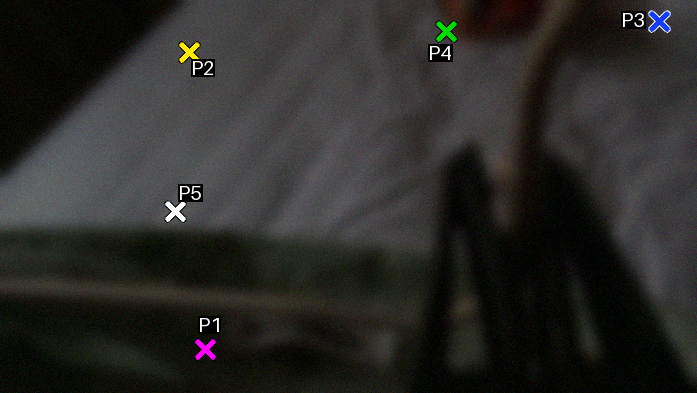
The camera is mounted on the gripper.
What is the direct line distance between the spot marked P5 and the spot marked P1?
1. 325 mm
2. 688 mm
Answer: 2. 688 mm
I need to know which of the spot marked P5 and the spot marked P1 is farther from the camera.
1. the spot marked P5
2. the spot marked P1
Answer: 1. the spot marked P5
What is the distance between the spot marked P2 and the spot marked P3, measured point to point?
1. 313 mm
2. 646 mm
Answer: 2. 646 mm
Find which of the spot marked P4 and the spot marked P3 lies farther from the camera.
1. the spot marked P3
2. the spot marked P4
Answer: 2. the spot marked P4
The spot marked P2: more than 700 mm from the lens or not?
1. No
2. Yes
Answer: 2. Yes
